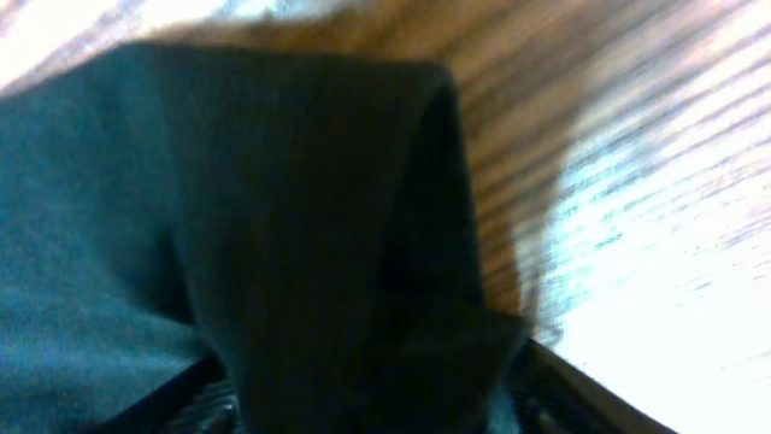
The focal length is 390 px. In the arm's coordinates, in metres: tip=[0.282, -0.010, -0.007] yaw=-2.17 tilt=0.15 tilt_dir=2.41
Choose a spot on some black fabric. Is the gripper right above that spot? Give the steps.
Black fabric: pixel (234, 182)
Spot straight below the gripper: (381, 358)
Error right in the image ≈ -0.026 m
Error up in the image ≈ 0.048 m
Image right, in the arm's axes = (cos(yaw), sin(yaw)) = (cos(-2.17), sin(-2.17)) = (-0.564, -0.826)
Image up, in the arm's axes = (-sin(yaw), cos(yaw)) = (0.826, -0.564)
Move = error right × image right + error up × image up = -0.026 × (-0.564, -0.826) + 0.048 × (0.826, -0.564) = (0.054, -0.006) m
Target = tip + move = (0.282, -0.010) + (0.054, -0.006) = (0.336, -0.016) m
Distance to move = √(0.054² + (-0.006)²) = 0.054 m
Lined up (within 0.02 m)? 0.054 ≥ 0.02, so no
